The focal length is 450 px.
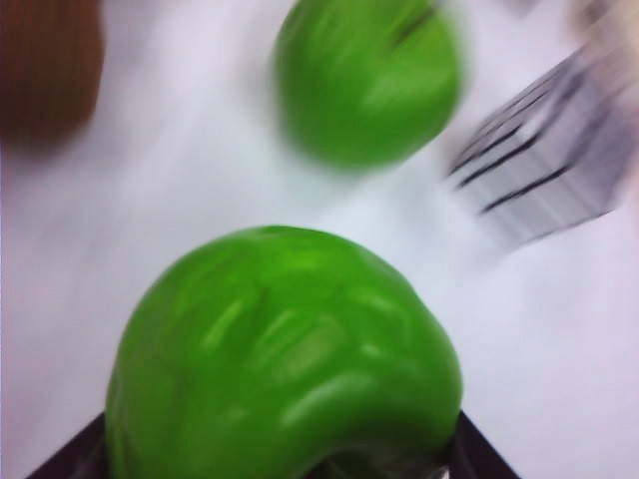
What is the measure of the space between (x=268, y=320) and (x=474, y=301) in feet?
0.59

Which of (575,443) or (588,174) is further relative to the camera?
(575,443)

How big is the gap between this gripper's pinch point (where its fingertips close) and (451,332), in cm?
14.6

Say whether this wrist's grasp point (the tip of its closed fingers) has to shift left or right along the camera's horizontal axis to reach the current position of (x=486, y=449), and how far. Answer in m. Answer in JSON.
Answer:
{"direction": "right", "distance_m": 0.039}

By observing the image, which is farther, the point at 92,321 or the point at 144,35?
the point at 144,35

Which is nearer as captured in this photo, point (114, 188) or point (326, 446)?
point (326, 446)

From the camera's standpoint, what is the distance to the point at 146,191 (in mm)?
186

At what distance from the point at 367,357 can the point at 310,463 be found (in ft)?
0.06

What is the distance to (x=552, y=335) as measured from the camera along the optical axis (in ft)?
0.80

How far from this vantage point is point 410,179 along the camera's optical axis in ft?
0.77

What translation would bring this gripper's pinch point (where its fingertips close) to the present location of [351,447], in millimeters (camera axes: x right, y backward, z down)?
(13, 18, -1)

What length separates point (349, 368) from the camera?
2.92 inches

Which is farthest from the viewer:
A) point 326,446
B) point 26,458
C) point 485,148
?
point 485,148

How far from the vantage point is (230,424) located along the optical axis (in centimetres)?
6.7

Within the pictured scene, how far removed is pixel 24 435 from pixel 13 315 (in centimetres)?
4.1

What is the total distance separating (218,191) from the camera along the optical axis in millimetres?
196

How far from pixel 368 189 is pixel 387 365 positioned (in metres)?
0.15

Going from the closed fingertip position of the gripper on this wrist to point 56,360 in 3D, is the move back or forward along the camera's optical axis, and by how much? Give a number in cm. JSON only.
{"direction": "forward", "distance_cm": 6.8}

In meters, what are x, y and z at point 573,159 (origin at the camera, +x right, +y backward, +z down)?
(0.106, -0.195, -0.034)

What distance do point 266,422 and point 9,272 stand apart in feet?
0.47

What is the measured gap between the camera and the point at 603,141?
204mm

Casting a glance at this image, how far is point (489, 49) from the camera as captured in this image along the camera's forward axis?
27.3 cm

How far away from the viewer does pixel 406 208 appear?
22.9cm

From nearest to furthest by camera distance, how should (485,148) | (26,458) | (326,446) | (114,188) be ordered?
(326,446) < (26,458) < (114,188) < (485,148)

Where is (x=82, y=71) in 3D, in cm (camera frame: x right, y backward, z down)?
(-8.1, -15.3, -5.6)

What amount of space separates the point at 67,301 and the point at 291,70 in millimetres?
119

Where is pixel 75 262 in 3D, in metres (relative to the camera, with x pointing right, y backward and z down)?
(-0.094, -0.172, 0.009)
